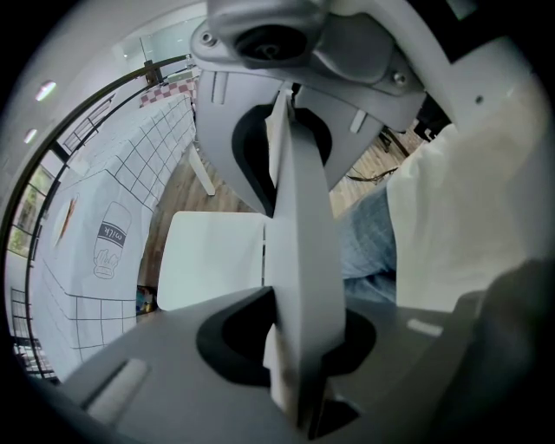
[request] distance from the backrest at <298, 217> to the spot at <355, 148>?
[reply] ~0.052 meters
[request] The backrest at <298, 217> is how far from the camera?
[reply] Somewhere near 0.063 meters.
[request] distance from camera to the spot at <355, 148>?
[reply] The depth is 0.063 meters.
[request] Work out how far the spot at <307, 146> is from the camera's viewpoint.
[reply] It's 0.080 meters away.
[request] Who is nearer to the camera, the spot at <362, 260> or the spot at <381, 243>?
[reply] The spot at <381, 243>.
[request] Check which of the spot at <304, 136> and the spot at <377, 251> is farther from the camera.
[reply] The spot at <377, 251> is the more distant one.
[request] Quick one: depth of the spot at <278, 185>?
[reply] It's about 0.099 meters away.
